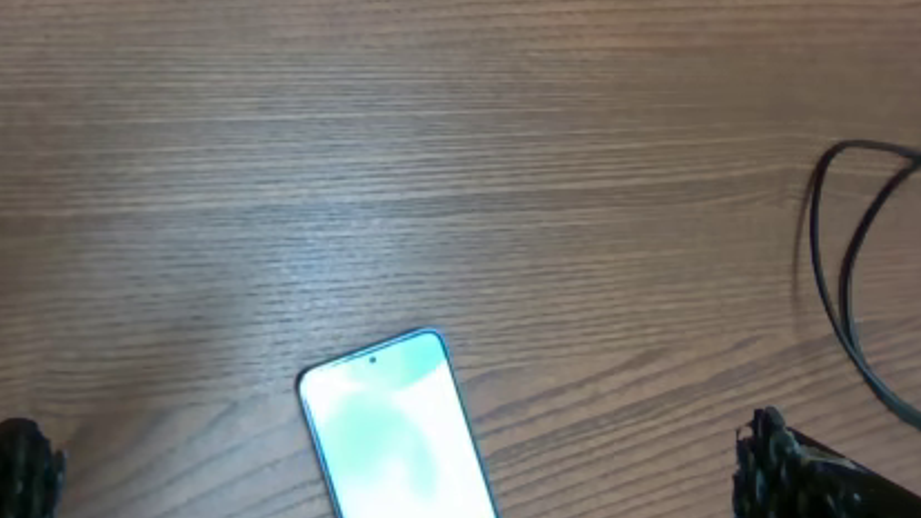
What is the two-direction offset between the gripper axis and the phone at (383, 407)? Move 0.3 in left and 6.7 in down.
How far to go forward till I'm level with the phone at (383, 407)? Still 7.7 in.
